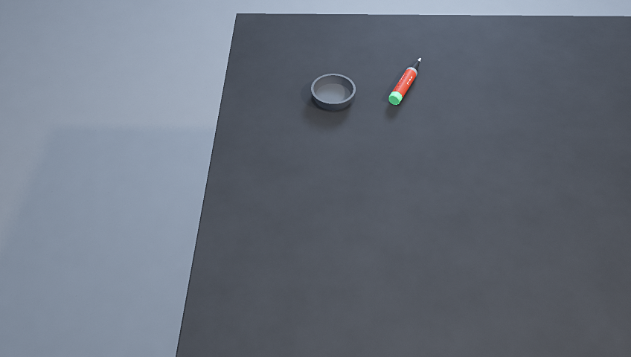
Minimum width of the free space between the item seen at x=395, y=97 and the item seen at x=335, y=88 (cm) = 5.1
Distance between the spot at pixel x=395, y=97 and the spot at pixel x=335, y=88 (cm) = 9.5
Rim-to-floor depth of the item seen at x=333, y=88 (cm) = 1.4
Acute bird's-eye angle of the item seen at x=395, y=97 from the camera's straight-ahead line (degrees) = 28
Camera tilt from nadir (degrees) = 39
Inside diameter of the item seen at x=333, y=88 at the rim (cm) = 6.1
